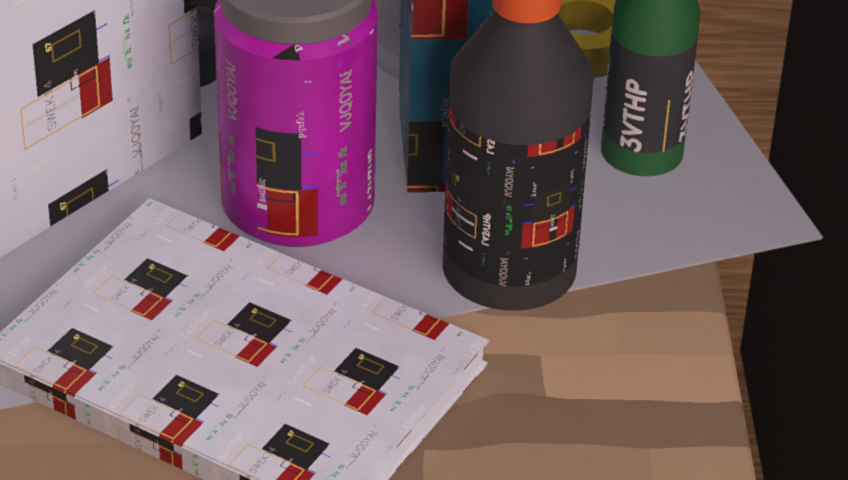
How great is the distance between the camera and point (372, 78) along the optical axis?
1107 mm

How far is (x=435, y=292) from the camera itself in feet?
3.69

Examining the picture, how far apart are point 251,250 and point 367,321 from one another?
7.4 centimetres

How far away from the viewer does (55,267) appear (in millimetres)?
1132

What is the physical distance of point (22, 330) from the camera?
1075 mm

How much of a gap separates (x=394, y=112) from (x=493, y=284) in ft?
0.52

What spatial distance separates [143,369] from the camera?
41.63 inches

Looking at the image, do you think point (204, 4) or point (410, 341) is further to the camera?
point (204, 4)

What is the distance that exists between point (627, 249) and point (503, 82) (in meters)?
0.15

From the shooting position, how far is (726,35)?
289.3 centimetres

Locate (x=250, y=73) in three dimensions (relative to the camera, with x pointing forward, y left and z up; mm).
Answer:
(1080, 79, 76)

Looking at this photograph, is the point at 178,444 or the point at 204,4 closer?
the point at 178,444

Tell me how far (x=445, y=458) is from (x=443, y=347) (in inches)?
2.22

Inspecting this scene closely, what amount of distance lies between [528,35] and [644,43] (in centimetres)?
12.5

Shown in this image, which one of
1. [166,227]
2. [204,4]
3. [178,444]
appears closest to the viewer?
[178,444]

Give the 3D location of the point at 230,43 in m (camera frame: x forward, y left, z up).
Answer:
(1.079, 0.088, 0.089)

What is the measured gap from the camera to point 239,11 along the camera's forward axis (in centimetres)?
106.8

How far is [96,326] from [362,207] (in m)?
0.15

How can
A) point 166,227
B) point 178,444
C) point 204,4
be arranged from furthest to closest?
point 204,4 → point 166,227 → point 178,444

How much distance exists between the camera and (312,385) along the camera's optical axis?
1.05 metres

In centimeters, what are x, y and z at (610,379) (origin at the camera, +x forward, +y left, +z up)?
(108.4, -8.5, -6.3)

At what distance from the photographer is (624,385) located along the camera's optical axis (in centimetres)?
108.1
